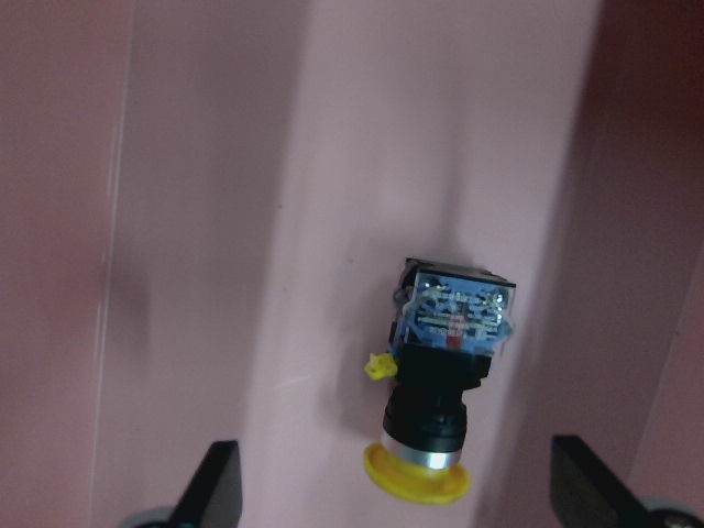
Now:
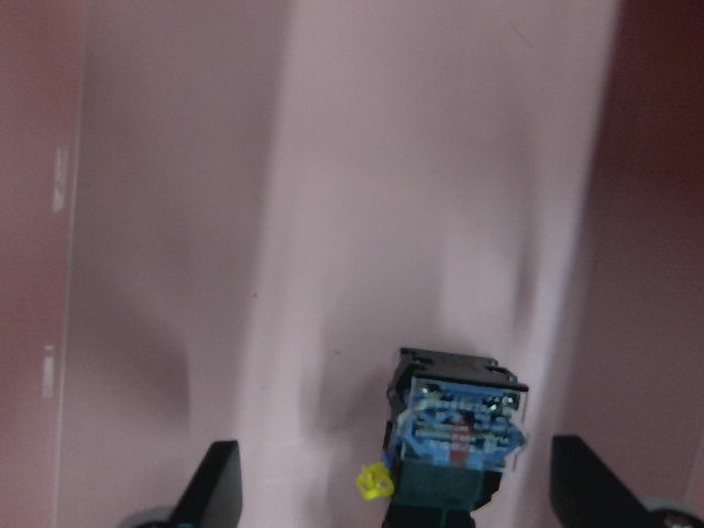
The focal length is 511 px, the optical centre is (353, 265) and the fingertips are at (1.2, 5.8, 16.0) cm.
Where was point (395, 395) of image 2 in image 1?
[400, 295]
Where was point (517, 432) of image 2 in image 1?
[505, 323]
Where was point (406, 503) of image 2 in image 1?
[407, 383]
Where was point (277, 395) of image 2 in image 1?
[298, 298]
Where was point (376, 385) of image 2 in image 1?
[384, 291]
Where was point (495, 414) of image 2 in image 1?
[487, 306]
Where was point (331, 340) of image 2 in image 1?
[346, 250]
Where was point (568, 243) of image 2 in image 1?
[557, 171]
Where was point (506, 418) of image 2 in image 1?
[496, 311]
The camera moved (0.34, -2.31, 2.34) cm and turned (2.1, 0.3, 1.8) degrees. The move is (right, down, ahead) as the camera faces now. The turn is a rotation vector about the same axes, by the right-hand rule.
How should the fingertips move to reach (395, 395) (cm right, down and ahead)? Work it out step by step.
Match in image 1: (400, 295)
Lens distortion: small
Without the rotation = (400, 295) rotated by (-2.1, -0.3, -1.8) degrees = (399, 312)
Disparity in y = 312 - 395 = -83 px
Pixels from centre = 312 - 265 = 47 px
Depth = (focal length * move down - pixels from centre * move ahead) / disparity = (511 * (-2.31) - 47 * 2.34) / (-83) = (-1180.41 - 109.98) / (-83) = -1290.39 / (-83) = 15.5 cm
Right of the camera = (x - centre x) * depth / focal length = (395 - 353) * 15.5 / 511 = 1.3 cm
Down from the camera = (y - centre y) * depth / focal length = (395 - 265) * 15.5 / 511 = 3.9 cm
Offset = (right, down, depth) - fingertips = (1.3, 3.9, 15.5) - (1.2, 5.8, 16.0) = (0.1, -1.9, -0.5) cm
Is that point where the fingertips would close? no
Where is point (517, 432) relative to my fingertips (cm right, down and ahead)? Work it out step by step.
Match in image 1: (505, 323)
Lens distortion: small
Without the rotation = (505, 323) rotated by (-2.1, -0.3, -1.8) degrees = (505, 337)
Disparity in y = 337 - 432 = -95 px
Pixels from centre = 337 - 265 = 72 px
Depth = (focal length * move down - pixels from centre * move ahead) / disparity = (511 * (-2.31) - 72 * 2.34) / (-95) = (-1180.41 - 168.48) / (-95) = -1348.89 / (-95) = 14.2 cm
Right of the camera = (x - centre x) * depth / focal length = (517 - 353) * 14.2 / 511 = 4.6 cm
Down from the camera = (y - centre y) * depth / focal length = (432 - 265) * 14.2 / 511 = 4.6 cm
Offset = (right, down, depth) - fingertips = (4.6, 4.6, 14.2) - (1.2, 5.8, 16.0) = (3.4, -1.2, -1.8) cm
Is that point where the fingertips would close? maybe
